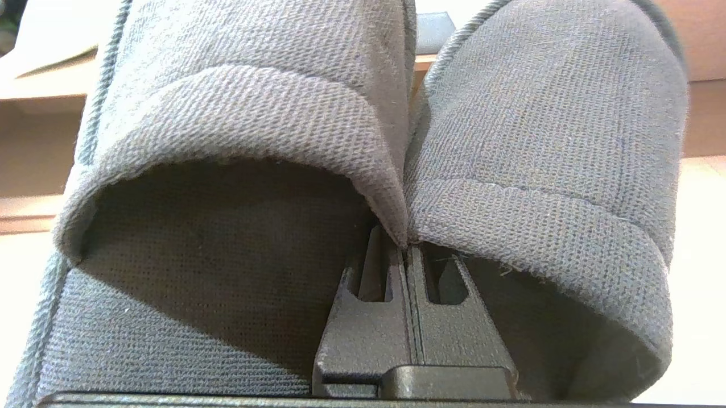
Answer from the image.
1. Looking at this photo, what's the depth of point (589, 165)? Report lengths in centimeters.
About 11.5 cm
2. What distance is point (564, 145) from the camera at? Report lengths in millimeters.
About 119 mm
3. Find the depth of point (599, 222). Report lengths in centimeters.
About 10.5 cm
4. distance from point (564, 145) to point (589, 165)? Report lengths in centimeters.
About 1.0 cm
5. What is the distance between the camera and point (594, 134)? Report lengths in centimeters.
About 12.1 cm
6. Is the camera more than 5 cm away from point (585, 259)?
Yes
